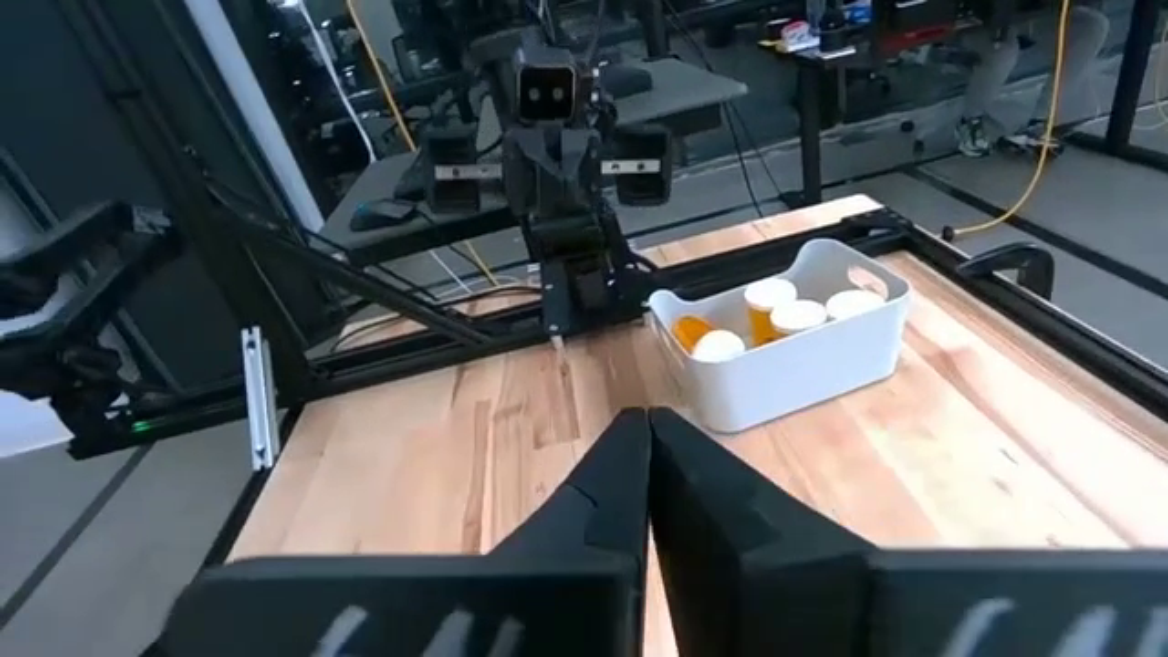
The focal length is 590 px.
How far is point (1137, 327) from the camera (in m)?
1.649
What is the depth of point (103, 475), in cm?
216.6
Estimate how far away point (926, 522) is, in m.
0.378
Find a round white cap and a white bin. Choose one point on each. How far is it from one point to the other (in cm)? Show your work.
Round white cap: pixel (719, 345), depth: about 47.5 cm
White bin: pixel (825, 362), depth: about 46.8 cm
Difference in the image plane: about 8.4 cm
Depth difference = 47.5 - 46.8 = 0.7 cm
Distance = sqrt(difference in the image plane^2 + depth difference^2) = sqrt(8.4^2 + 0.7^2) = 8.4 cm
